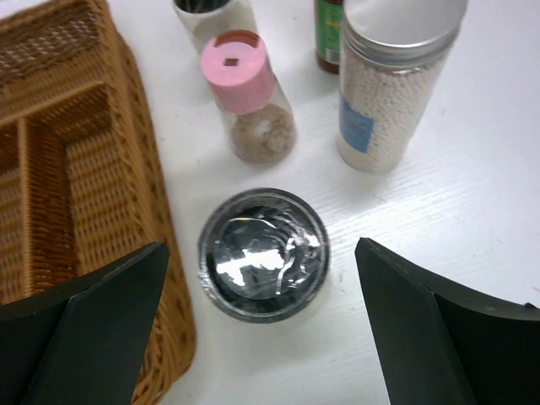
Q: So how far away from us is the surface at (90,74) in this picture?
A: Maybe 36.7cm.
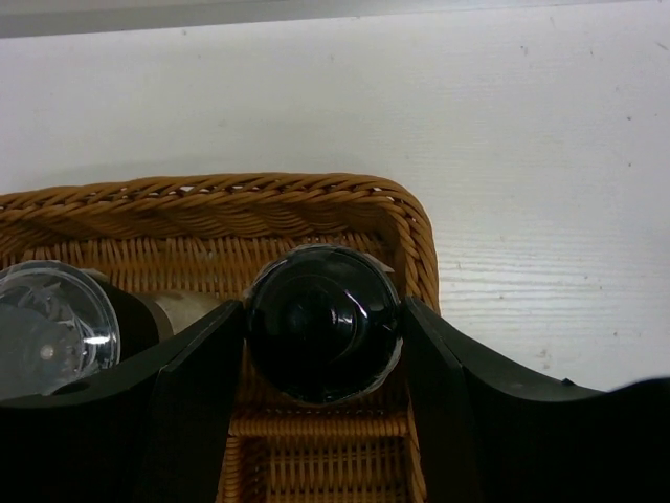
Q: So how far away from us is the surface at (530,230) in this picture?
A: Maybe 26.4cm.
